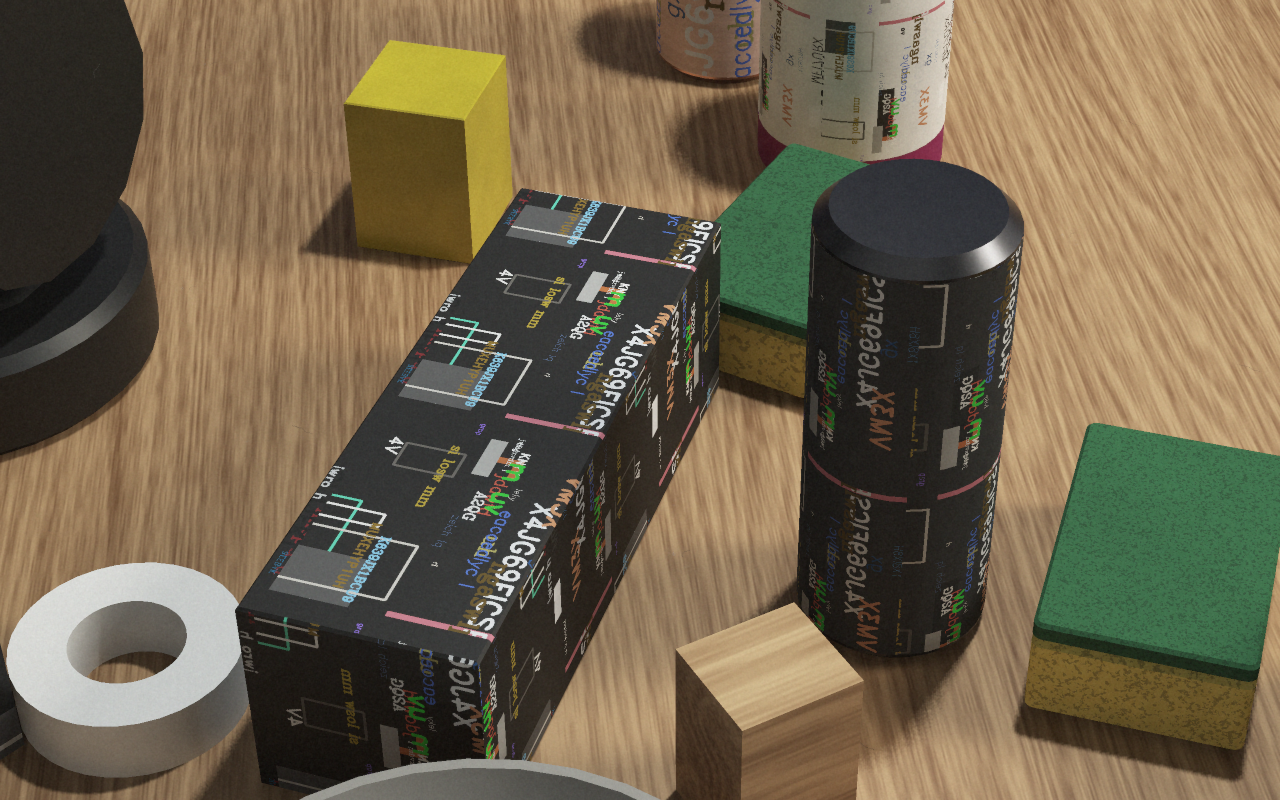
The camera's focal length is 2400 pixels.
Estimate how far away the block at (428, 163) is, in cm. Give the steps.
Actual size ~ 7.2 cm
Opposite edges: (423, 44), (433, 257)
Size in pixels = sqrt((433 - 423)**2 + (257 - 44)**2) = 213 px
Distance = focal length * actual size / size in pixels = 2400 * 7.2 / 213 = 81.1 cm
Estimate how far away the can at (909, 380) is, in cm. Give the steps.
Actual size ~ 13.8 cm
Opposite edges: (897, 656), (920, 159)
Size in pixels = sqrt((920 - 897)**2 + (656 - 159)**2) = 498 px
Distance = focal length * actual size / size in pixels = 2400 * 13.8 / 498 = 66.5 cm
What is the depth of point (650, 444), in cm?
69.2
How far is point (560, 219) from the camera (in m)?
0.725
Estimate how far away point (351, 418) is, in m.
0.751
